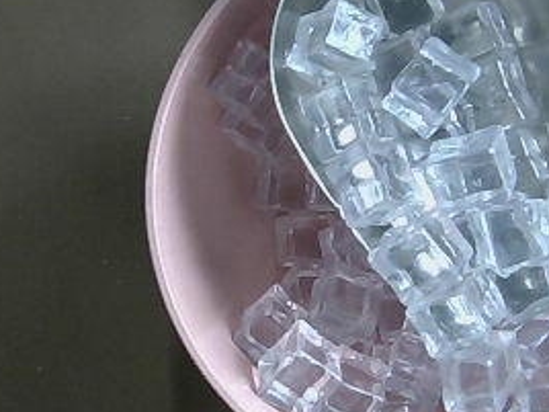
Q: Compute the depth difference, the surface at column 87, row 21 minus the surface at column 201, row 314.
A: The gap is 9.3 cm.
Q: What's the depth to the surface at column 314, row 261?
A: The depth is 36.7 cm.
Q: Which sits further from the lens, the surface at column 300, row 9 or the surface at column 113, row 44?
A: The surface at column 113, row 44.
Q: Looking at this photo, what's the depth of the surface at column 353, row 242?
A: Looks like 34.3 cm.
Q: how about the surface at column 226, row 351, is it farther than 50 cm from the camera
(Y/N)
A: N
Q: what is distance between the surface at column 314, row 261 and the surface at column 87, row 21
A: Straight line: 14.9 cm.
